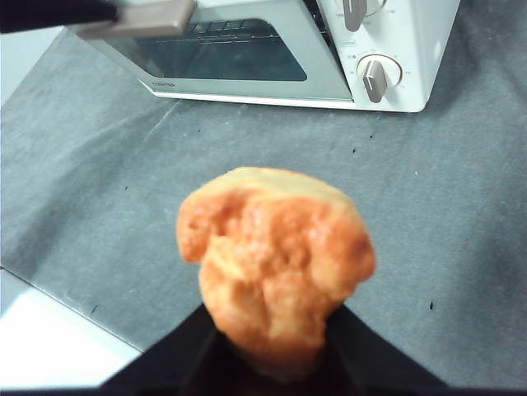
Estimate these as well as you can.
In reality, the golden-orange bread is 1.6 inches wide.
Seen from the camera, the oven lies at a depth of 10.5 inches.
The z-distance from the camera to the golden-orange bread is 3.1 inches.
